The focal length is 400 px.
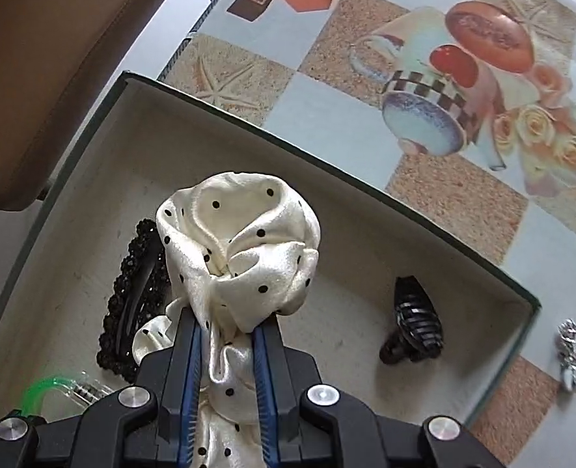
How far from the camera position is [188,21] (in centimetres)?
84.3

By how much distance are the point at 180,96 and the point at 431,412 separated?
0.180 m

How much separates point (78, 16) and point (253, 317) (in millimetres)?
451

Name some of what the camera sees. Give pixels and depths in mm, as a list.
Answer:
- tray (431, 232): 143 mm
- dotted scrunchie (242, 245): 117 mm

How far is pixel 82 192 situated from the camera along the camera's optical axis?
0.605 feet

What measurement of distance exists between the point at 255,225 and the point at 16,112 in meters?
0.422

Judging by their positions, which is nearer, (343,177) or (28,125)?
(343,177)

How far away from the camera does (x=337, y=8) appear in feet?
0.628

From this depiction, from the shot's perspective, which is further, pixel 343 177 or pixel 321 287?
pixel 321 287

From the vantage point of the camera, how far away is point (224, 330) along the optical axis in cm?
11.3

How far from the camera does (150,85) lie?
16.6cm

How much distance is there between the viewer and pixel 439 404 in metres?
0.162

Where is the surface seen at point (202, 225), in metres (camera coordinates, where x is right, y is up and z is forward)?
(-0.026, 0.002, 0.118)

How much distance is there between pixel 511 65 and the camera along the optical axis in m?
0.172

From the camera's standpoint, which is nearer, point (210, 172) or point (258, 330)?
point (258, 330)

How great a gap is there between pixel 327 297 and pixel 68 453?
0.128m

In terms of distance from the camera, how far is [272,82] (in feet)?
0.635

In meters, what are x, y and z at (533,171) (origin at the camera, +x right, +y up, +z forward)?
(0.121, 0.028, 0.167)
